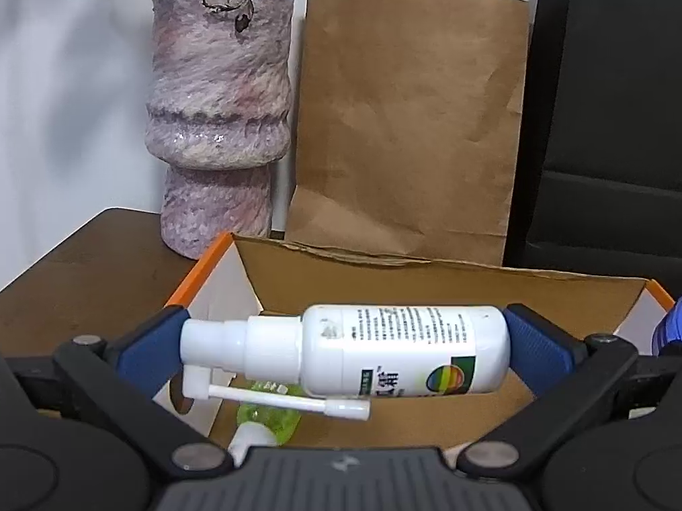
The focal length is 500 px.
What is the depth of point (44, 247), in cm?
60.1
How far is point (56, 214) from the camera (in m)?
0.58
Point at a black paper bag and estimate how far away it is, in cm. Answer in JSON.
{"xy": [653, 135], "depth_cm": 37.4}
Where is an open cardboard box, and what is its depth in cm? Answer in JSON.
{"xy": [418, 276], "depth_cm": 35.0}
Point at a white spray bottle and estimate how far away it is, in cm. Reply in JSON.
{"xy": [404, 358], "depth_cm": 12.7}
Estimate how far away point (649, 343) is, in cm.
30.7
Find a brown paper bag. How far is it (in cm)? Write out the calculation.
Location: (411, 115)
Edges: (302, 64), (522, 86)
Span in the image = √((522 - 302)² + (86 - 64)²) = 221 px
True span ≈ 20.2 cm
Depth = focal length · true span / span in the image = 500 · 20.2 / 221 = 45.7 cm
